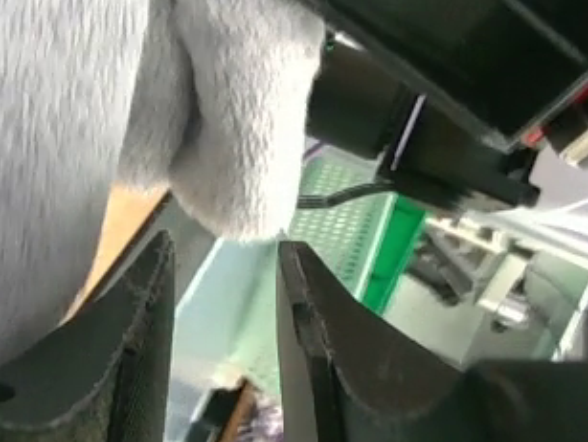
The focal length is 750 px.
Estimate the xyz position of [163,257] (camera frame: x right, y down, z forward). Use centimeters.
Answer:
(-2.2, 0.6, 12.9)

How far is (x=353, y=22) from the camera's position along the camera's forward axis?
0.141 metres

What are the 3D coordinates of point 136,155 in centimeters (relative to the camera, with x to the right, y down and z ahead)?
(-3.3, -1.4, 15.7)

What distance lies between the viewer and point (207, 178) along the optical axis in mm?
160

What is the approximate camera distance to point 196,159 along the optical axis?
0.160 m

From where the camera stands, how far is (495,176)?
0.419 m

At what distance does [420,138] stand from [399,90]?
33mm

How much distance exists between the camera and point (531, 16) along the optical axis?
0.144 meters

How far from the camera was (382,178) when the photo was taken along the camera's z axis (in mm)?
444

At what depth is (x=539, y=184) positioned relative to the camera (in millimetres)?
426

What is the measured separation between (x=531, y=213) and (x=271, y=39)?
0.335m

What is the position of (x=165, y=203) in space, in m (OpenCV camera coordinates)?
(-0.053, -0.007, 0.307)

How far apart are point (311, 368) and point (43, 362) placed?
1.17 inches

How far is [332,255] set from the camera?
2.214 ft

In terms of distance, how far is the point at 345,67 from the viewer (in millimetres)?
436
